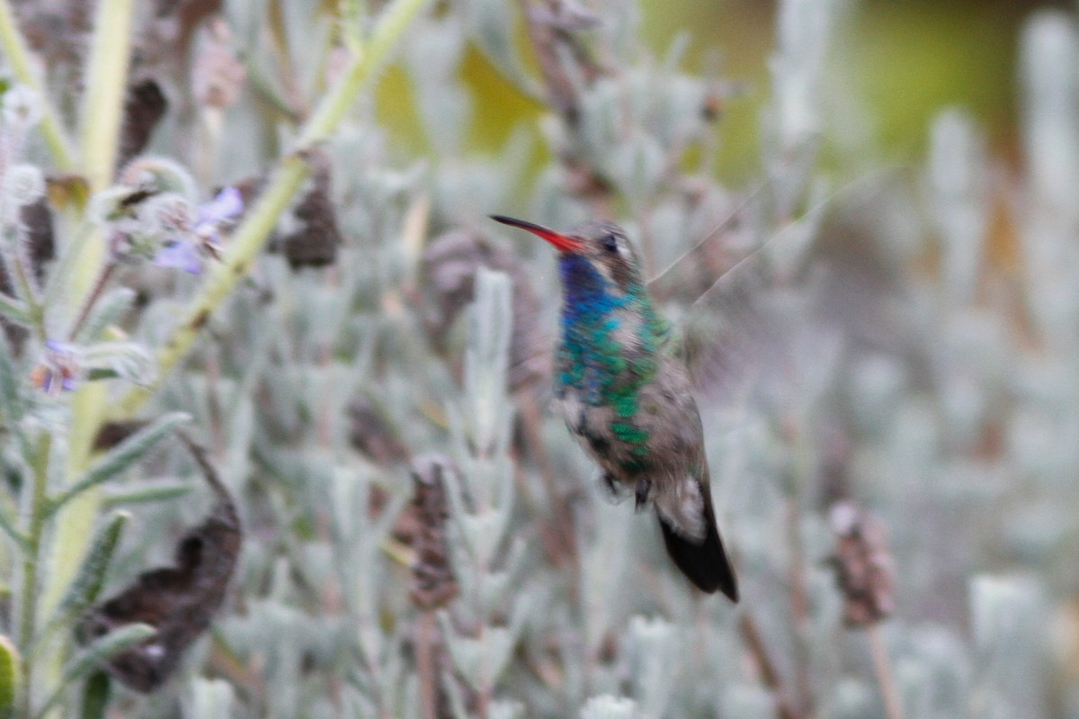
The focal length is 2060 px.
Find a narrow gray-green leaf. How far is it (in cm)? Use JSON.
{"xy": [122, 455], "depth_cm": 36.7}
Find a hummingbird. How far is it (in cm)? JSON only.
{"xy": [633, 396], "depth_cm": 45.7}
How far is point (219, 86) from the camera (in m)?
0.449
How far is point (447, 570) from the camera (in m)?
0.419
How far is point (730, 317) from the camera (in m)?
0.443
